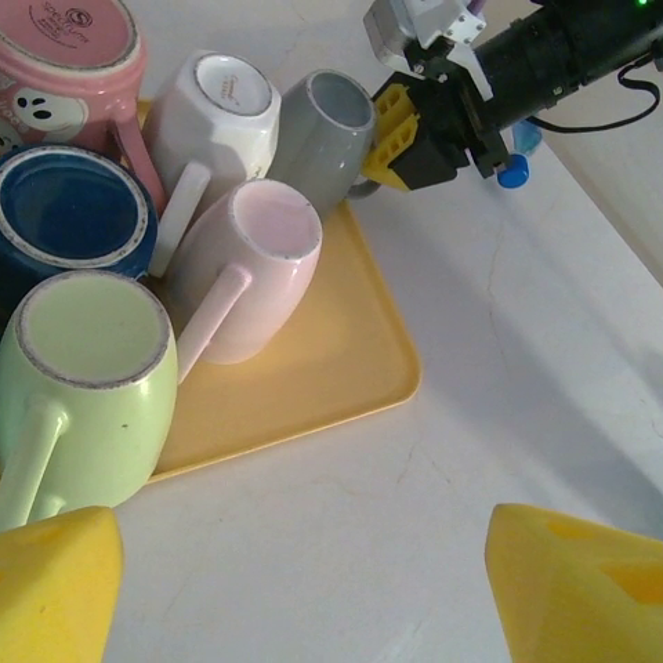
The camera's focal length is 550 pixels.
If the robot picked up the yellow tray at [363, 373] and set it down at the light green mug at [80, 401], would the object move farther from the camera or closer to the camera?
[1] farther [2] closer
[2] closer

To reach the pink mug at [46, 69] in this image, which way should the yellow tray at [363, 373] go vertically?
[1] up [2] down
[1] up

which way does the pink mug at [46, 69] need to move to get to the yellow tray at [363, 373]? left or right?
[1] left [2] right
[2] right

